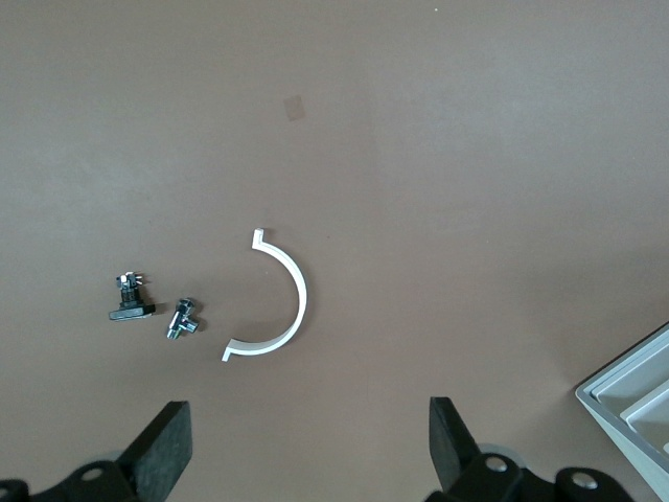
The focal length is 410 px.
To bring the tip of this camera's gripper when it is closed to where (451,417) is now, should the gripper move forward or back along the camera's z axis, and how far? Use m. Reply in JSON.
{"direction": "back", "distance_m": 0.034}

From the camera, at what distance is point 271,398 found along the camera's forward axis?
602mm

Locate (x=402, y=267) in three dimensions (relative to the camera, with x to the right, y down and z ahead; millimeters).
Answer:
(90, 16, 563)

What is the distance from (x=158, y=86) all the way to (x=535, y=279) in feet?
1.885

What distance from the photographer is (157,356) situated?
597 millimetres

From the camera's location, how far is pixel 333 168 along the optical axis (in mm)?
544

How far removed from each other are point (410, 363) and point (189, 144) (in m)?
0.433

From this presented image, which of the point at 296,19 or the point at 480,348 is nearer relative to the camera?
the point at 296,19

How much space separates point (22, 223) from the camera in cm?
56.9

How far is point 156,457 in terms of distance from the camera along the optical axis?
0.123 meters

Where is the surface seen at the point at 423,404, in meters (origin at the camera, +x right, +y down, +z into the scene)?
(0.127, 0.219, 0.596)

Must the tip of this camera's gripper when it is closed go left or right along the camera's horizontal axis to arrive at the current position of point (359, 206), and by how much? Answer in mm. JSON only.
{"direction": "right", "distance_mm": 39}

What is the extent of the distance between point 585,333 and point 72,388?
0.762 metres

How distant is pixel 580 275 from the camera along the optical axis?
557 mm

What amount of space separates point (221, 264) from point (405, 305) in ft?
0.872

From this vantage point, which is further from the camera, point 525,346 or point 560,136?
point 525,346

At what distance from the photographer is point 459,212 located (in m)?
0.548

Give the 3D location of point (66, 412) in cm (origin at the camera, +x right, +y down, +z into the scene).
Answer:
(-41.7, 24.1, 61.6)

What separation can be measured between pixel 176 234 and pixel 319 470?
16.28 inches

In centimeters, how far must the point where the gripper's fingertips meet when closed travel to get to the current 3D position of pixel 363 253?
40.5

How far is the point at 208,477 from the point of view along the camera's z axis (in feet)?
2.060

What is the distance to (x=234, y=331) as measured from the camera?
1.922ft

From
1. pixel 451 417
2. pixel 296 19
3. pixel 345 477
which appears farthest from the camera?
pixel 345 477

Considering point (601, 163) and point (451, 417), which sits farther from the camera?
point (601, 163)

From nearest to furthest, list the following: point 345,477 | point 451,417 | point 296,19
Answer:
point 451,417 → point 296,19 → point 345,477

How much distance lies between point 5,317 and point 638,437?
0.865 meters

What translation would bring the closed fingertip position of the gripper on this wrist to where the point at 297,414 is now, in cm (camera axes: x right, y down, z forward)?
(-5.0, 17.6, 44.1)
